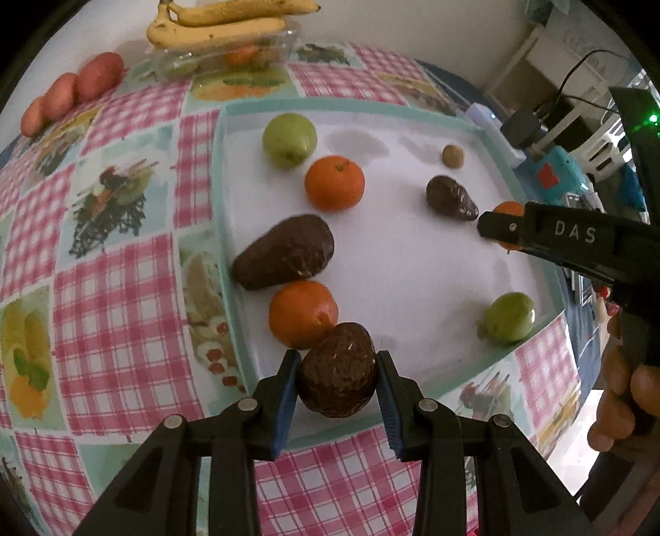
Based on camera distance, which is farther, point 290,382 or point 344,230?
point 344,230

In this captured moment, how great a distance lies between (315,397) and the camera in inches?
3.83

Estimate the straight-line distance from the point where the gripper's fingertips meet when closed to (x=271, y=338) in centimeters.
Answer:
3.6

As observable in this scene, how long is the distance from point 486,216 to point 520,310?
0.074 metres

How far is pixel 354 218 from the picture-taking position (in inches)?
6.68

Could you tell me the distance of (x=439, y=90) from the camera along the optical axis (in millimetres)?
295

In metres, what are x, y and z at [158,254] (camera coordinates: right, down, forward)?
(-0.113, -0.023, 0.133)

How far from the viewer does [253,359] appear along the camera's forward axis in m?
0.129

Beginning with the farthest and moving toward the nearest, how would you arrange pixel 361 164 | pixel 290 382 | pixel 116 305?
pixel 361 164, pixel 116 305, pixel 290 382

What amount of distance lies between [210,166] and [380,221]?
0.135 metres

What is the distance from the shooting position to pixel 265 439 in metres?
0.063

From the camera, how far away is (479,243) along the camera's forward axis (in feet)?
0.652

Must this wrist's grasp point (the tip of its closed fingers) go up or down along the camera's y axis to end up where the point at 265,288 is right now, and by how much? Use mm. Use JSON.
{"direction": "up", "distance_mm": 36}

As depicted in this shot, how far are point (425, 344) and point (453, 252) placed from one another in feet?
0.260

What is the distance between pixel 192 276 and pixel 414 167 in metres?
0.199

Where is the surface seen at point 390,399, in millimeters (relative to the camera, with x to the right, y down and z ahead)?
(20, 39, 82)

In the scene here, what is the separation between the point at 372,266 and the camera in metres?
0.164

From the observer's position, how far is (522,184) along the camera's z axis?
0.272 metres

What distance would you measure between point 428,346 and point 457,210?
107mm

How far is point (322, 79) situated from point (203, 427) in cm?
32.1

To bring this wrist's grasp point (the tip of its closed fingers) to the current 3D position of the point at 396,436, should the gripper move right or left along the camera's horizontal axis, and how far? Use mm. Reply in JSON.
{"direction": "right", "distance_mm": 20}

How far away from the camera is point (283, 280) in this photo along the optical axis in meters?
0.129

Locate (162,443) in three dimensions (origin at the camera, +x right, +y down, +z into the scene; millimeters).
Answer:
(-51, 45, 51)

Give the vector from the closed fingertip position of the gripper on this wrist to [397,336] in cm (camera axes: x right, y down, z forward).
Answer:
(4.0, -0.5, 2.6)

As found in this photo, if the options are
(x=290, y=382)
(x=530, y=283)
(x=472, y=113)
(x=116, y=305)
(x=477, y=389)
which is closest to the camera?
(x=290, y=382)

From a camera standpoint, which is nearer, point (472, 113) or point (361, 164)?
point (361, 164)

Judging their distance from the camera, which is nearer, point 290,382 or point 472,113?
point 290,382
